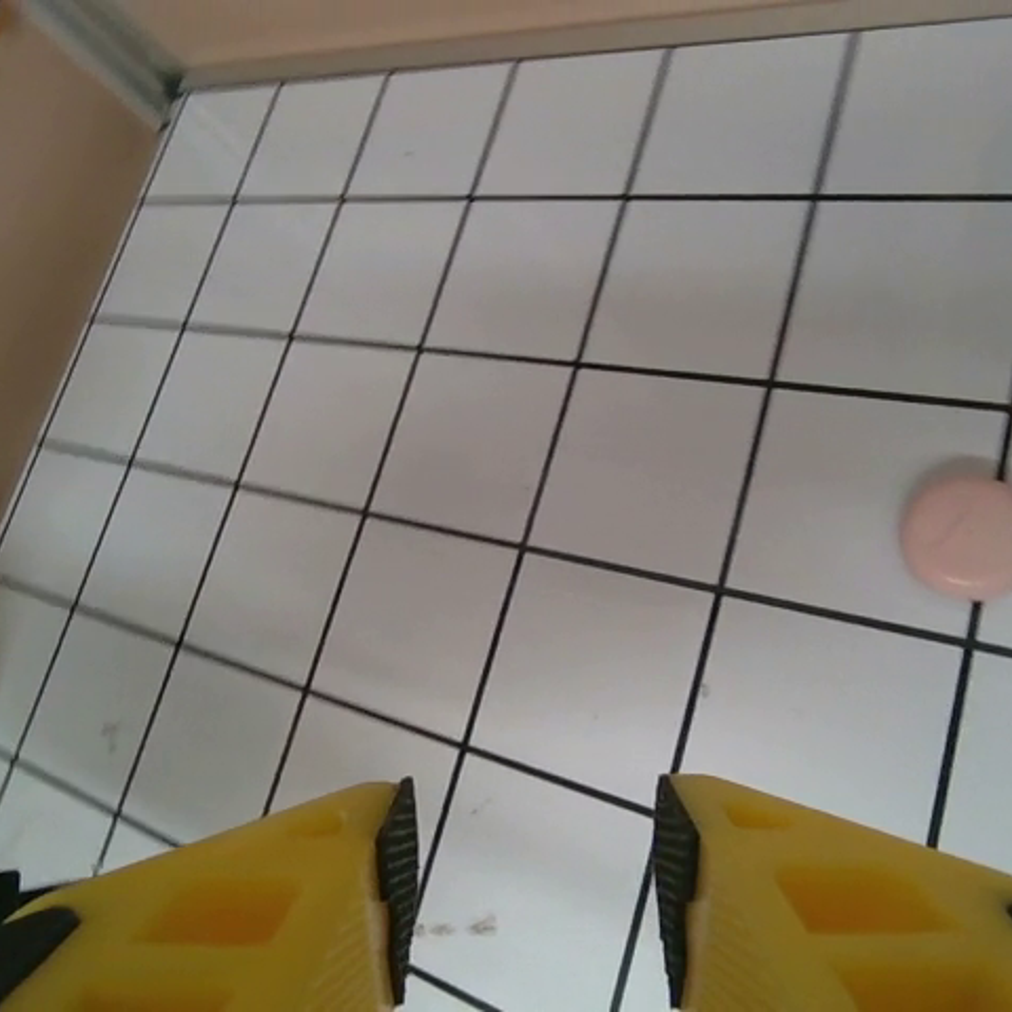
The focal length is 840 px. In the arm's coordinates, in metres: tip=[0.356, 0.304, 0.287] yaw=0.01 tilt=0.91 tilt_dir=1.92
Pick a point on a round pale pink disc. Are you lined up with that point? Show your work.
Round pale pink disc: pixel (968, 528)
Going straight down, the gripper lands at: (809, 836)
Offset right in the picture ≈ 0.076 m
Offset up in the picture ≈ 0.108 m
Picture right, in the arm's axes = (cos(yaw), sin(yaw)) = (cos(0.01), sin(0.01)) = (1.000, 0.010)
Picture up, in the arm's axes = (-sin(yaw), cos(yaw)) = (-0.010, 1.000)
Move = offset right · picture right + offset up · picture up = 0.076 · (1.000, 0.010) + 0.108 · (-0.010, 1.000) = (0.075, 0.109) m
Goal = tip + move = (0.356, 0.304) + (0.075, 0.109) = (0.431, 0.413) m
Distance to move = √(0.075² + 0.109²) = 0.132 m
Lined up (within 0.02 m)? 0.132 ≥ 0.02, so no
